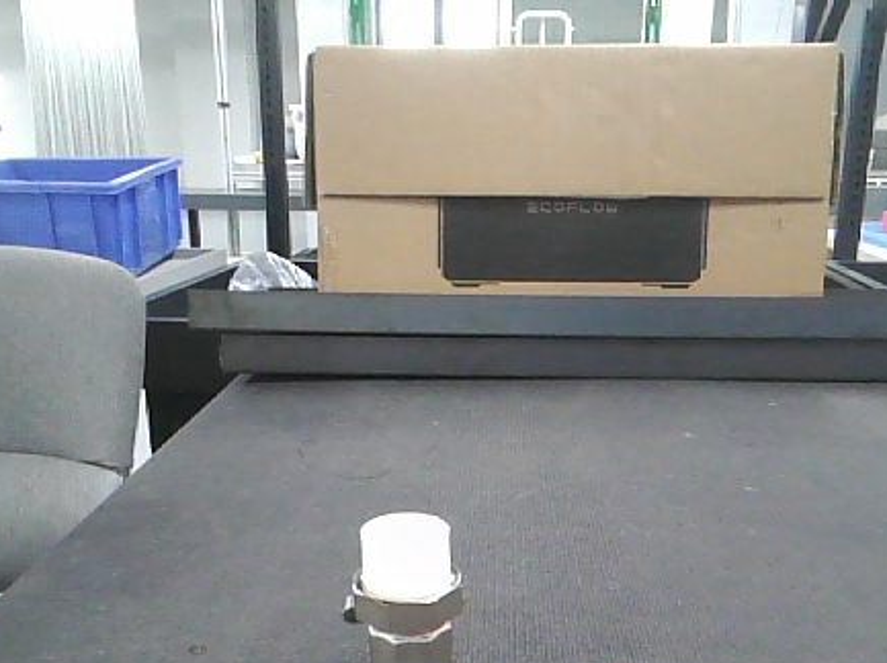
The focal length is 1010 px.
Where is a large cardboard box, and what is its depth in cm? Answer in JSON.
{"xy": [576, 123], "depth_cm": 85.3}
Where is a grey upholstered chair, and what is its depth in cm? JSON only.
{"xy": [13, 389], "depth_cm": 112.3}
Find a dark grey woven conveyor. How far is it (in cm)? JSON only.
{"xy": [801, 573], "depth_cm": 55.0}
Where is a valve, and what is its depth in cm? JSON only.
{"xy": [412, 586], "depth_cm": 35.6}
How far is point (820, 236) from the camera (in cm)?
88.1
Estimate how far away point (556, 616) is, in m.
0.50
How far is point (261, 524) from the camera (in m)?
0.62
